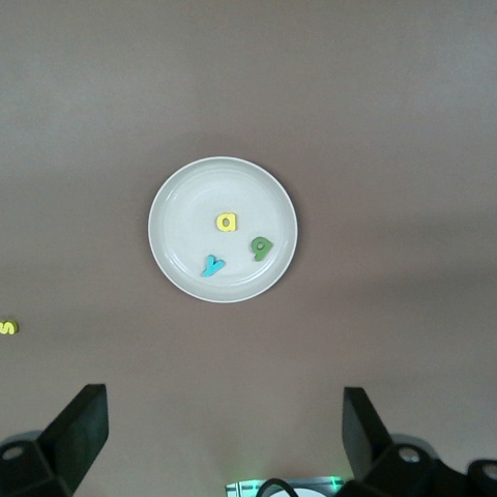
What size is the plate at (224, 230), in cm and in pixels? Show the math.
True span ~ 19.9 cm
Edges: (170, 177), (275, 282)
Span in the image = sqrt((275 - 170)**2 + (282 - 177)**2) = 148 px
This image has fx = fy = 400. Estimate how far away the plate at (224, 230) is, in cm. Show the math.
Distance from the camera = focal length * true span / span in the image = 400 * 19.9 / 148 = 53.8 cm
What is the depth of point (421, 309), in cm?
58.7
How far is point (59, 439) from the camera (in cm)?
11.3
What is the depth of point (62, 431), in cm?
11.6
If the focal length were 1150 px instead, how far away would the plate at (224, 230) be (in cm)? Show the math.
Distance from the camera = focal length * true span / span in the image = 1150 * 19.9 / 148 = 154.6 cm
